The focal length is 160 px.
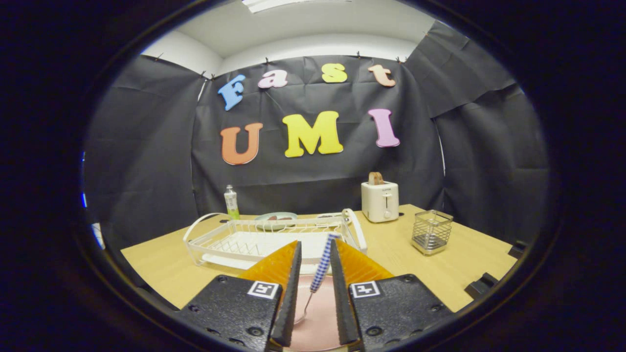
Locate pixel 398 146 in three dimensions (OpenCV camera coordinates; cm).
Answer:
(51.9, -24.4, 89.6)

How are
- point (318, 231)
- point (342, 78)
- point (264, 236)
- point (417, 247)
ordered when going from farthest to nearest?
point (342, 78), point (318, 231), point (264, 236), point (417, 247)

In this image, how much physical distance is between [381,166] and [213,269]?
0.97m

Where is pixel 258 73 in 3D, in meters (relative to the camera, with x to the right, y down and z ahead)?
(-0.463, -0.961, 0.887)

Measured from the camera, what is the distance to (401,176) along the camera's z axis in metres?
0.90

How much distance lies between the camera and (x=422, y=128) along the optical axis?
86.9cm

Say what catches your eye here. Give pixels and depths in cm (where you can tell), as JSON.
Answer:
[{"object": "dish rack", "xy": [254, 239], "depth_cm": 42.7}, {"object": "toaster", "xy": [380, 200], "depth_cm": 55.3}, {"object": "wooden table", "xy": [459, 269]}, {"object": "pink plate", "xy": [315, 322]}]

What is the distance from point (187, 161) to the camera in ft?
2.67

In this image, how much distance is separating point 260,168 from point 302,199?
0.33 meters

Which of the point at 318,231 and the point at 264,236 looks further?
the point at 318,231

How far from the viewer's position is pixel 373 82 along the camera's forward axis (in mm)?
887

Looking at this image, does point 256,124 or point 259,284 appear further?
point 256,124

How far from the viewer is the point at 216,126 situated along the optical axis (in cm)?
88.2

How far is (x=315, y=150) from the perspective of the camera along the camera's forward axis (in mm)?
902

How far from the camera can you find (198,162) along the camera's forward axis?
0.86 m

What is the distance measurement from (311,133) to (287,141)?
0.15 metres

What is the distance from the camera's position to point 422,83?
0.78 m

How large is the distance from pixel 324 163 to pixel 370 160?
28.0 cm
